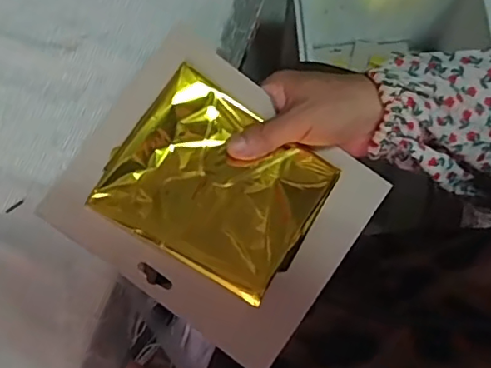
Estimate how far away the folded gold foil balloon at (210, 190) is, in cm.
37.4
